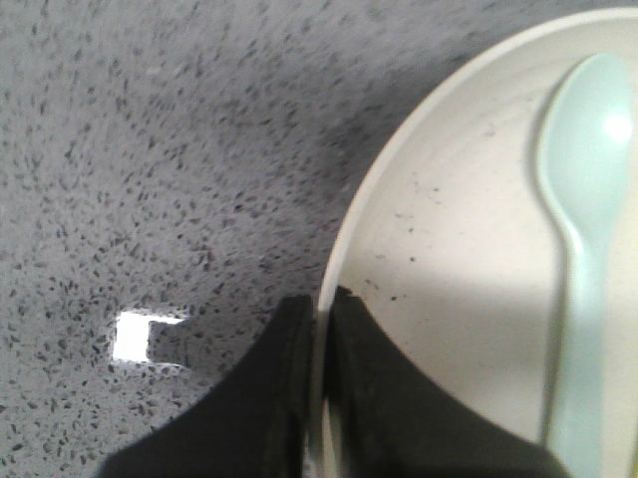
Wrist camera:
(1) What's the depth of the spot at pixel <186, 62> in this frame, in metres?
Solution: 0.164 m
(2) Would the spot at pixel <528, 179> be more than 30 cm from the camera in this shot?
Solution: No
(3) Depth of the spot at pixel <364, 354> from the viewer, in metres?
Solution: 0.089 m
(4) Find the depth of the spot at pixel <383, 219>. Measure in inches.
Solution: 5.7 in
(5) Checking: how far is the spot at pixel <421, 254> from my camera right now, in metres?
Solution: 0.150 m
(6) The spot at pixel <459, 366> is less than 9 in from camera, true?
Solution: Yes
